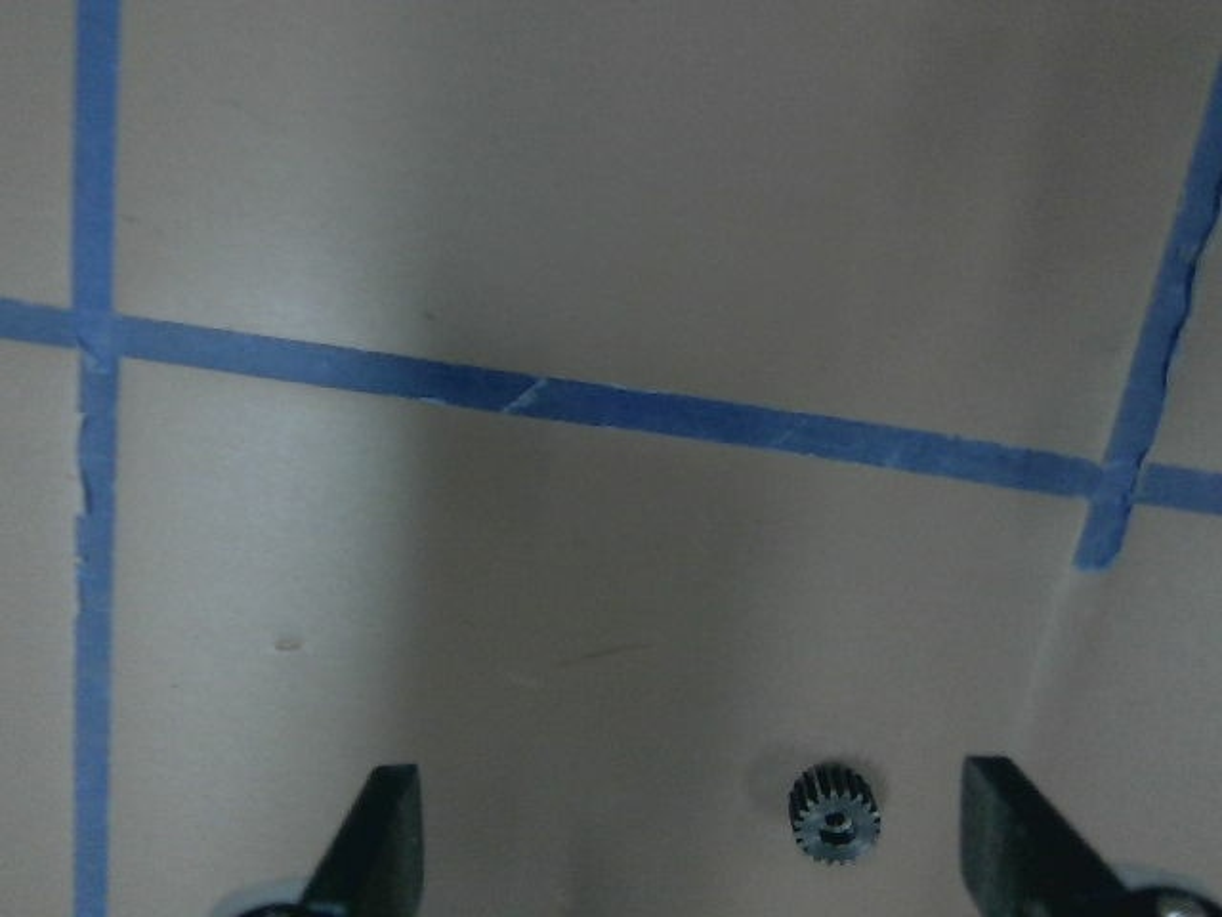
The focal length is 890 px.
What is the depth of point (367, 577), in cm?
22.1
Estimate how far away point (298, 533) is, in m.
0.22
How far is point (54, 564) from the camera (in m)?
0.23
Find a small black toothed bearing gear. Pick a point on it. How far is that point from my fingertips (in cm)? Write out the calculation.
Where the fingertips would meet: at (684, 779), depth ≈ 16.0 cm
Small black toothed bearing gear: at (833, 810), depth ≈ 21.7 cm
Forward = object depth - fingertip depth = 21.7 - 16.0 = 5.7 cm
Right of the fingertips ≈ 4.1 cm
Down from the fingertips ≈ 2.8 cm
Total distance = √(forward² + right² + down²) = √(5.7² + 4.1² + 2.8²) = 7.6 cm
